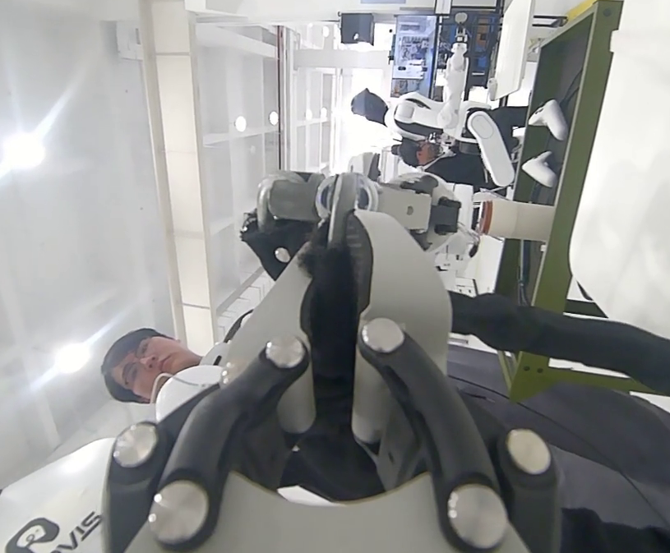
Q: From this vantage point, how far off is the spot at pixel column 10, row 51? Report lengths in inches. Just the number.
A: 116.8
Q: does the spot at pixel column 380, row 344 sit further than 8 inches away from the lens
Yes or no?
A: no
Q: How far away from the viewer does the spot at pixel column 349, row 2 sit? Report lengths in inches. Just the number.
A: 196.4
